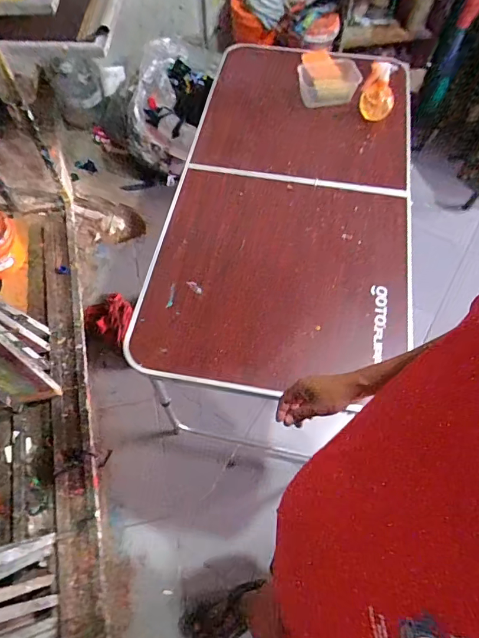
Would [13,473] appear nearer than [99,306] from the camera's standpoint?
Yes

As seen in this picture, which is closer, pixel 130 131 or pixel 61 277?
pixel 61 277

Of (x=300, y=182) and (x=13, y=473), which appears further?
(x=13, y=473)

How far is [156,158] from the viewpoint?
1926 millimetres

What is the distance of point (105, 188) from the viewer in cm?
206.2

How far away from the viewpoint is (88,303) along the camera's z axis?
165.2 centimetres

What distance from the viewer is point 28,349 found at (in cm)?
132.8

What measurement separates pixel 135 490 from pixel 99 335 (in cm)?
57.1

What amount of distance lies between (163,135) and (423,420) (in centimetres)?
166.2

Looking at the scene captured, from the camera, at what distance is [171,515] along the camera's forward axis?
1351 mm

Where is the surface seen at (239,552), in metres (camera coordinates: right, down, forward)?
(0.001, 0.720, 1.326)

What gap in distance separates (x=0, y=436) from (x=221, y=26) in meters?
1.927

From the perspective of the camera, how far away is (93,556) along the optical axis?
120.9 cm

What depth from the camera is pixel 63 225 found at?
1.740 metres

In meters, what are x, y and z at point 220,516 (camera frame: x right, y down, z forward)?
(-0.061, 0.628, 1.364)

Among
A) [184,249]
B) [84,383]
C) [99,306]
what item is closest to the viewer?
[184,249]

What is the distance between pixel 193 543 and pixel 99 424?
1.579 feet

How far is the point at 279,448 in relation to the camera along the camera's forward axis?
1.412 meters

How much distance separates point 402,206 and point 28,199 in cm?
150.9

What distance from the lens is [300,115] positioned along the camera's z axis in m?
1.278

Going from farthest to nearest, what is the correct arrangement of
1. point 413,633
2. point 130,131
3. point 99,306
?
point 130,131 → point 99,306 → point 413,633

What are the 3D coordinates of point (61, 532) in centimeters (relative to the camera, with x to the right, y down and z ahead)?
(-50.2, 60.2, 120.9)

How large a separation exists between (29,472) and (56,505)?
0.157 metres
